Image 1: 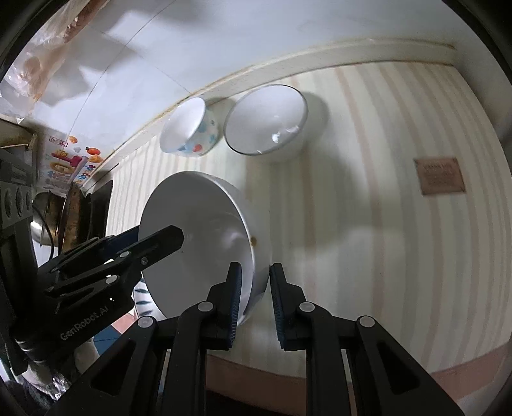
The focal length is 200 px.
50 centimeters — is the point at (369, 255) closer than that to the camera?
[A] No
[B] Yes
B
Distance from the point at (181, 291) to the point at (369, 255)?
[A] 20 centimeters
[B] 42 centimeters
A
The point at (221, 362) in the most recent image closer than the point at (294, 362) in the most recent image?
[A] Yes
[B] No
B
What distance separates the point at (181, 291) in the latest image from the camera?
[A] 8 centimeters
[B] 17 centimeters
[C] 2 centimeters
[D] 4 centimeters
B
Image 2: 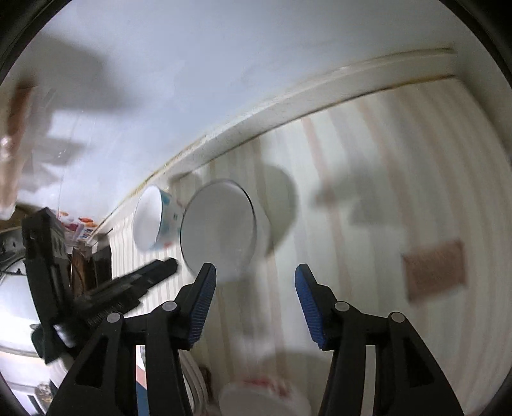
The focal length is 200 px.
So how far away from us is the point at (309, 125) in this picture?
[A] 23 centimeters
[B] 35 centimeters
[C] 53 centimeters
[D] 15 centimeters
A
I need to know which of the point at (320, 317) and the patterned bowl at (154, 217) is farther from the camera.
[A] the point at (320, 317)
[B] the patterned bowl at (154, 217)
B
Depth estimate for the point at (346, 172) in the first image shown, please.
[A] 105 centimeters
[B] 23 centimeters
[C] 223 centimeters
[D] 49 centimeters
B
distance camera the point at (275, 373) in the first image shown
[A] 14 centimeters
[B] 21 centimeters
B
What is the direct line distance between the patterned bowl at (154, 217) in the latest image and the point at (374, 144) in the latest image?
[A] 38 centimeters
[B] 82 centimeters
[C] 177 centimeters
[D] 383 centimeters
A
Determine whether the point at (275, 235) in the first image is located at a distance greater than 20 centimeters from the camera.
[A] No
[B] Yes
B
